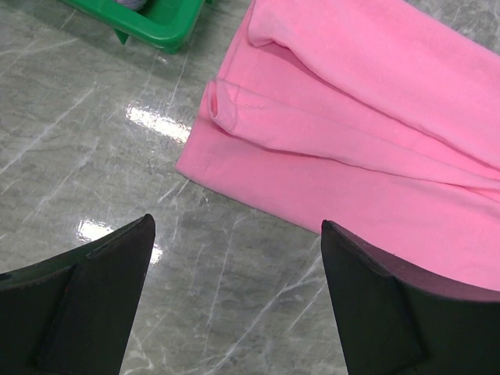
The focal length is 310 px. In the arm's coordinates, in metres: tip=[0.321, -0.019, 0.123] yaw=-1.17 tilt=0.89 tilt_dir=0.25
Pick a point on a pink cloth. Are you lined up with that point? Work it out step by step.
Pink cloth: pixel (349, 111)
Going straight down, the gripper lands at: (218, 210)
Offset right in the image ≈ 0.116 m
Offset up in the image ≈ 0.089 m
Image right, in the arm's axes = (cos(yaw), sin(yaw)) = (cos(-1.17), sin(-1.17)) = (0.390, -0.921)
Image up, in the arm's axes = (-sin(yaw), cos(yaw)) = (0.921, 0.390)
Move = offset right × image right + offset up × image up = 0.116 × (0.390, -0.921) + 0.089 × (0.921, 0.390) = (0.127, -0.072) m
Target = tip + move = (0.321, -0.019) + (0.127, -0.072) = (0.448, -0.091) m
Distance to move = √(0.127² + (-0.072)²) = 0.146 m
Lined up (within 0.02 m)? 0.146 ≥ 0.02, so no
